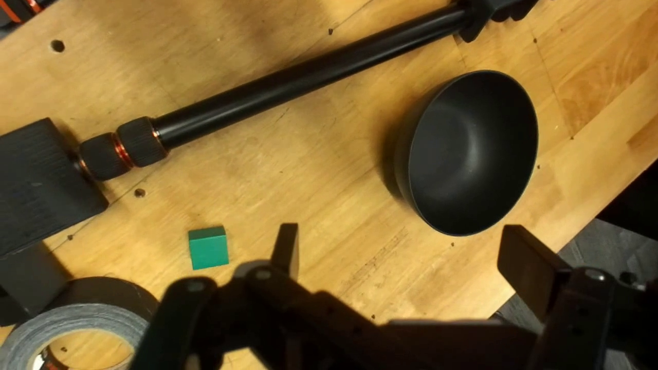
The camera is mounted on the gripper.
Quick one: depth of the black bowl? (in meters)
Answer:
0.446
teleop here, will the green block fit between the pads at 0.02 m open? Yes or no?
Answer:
No
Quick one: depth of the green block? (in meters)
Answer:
0.357
